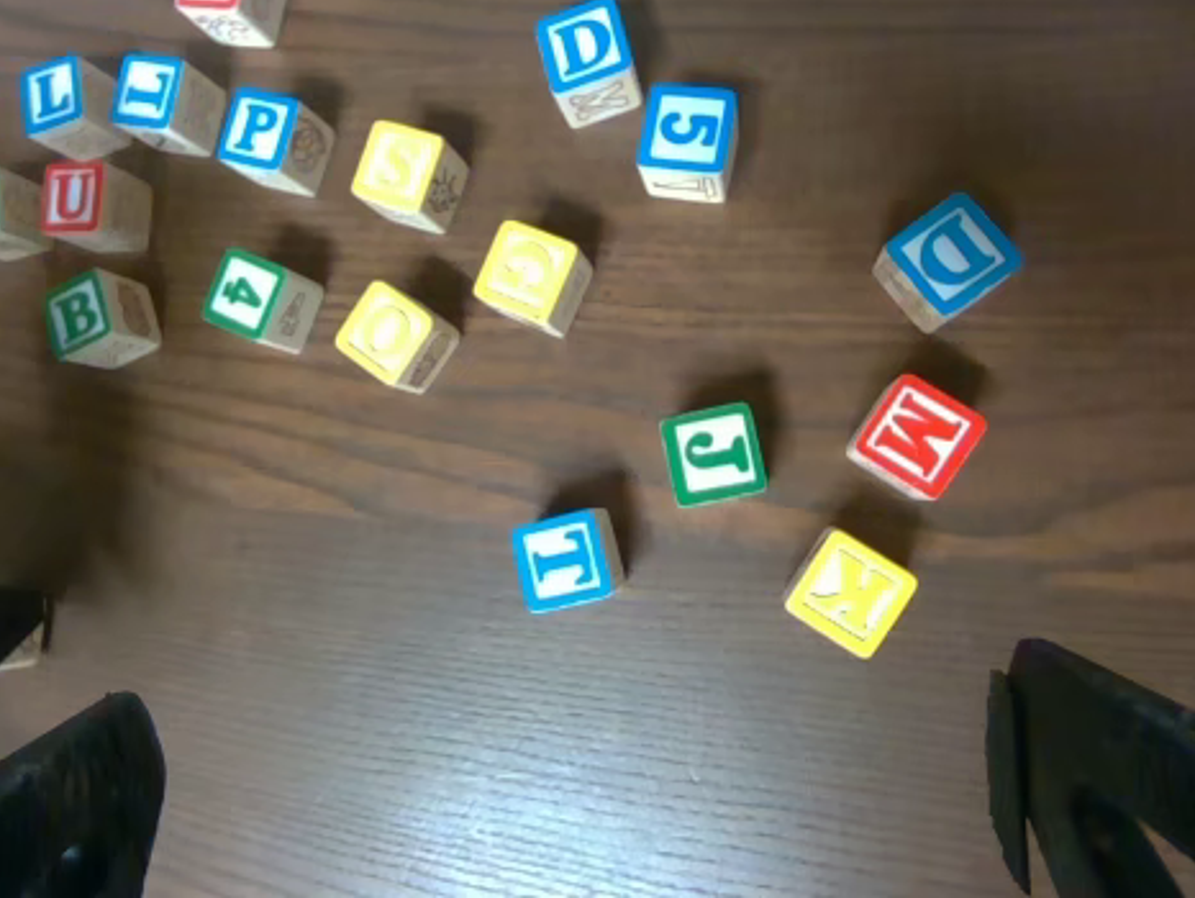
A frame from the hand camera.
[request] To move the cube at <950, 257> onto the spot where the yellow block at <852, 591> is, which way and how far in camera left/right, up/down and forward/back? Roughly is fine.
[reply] 3 centimeters to the left / 10 centimeters down / 0 centimeters back
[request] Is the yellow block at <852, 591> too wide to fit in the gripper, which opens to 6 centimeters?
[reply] nope
